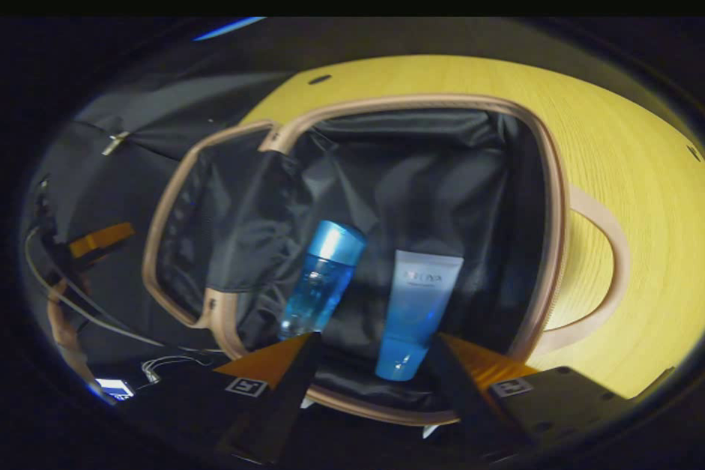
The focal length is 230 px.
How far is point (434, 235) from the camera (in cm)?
18.2
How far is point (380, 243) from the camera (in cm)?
19.6
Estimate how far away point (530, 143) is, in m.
0.109
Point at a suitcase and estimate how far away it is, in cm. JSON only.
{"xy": [369, 119], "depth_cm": 16.3}
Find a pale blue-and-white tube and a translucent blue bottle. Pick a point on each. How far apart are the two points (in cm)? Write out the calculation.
Pale blue-and-white tube: at (416, 310), depth: about 16.8 cm
Translucent blue bottle: at (321, 280), depth: about 18.5 cm
Gap across the image: about 8.0 cm
Depth gap = 18.5 - 16.8 = 1.7 cm
Straight-line distance = sqrt(gap across the image^2 + depth gap^2) = sqrt(8.0^2 + 1.7^2) = 8.2 cm
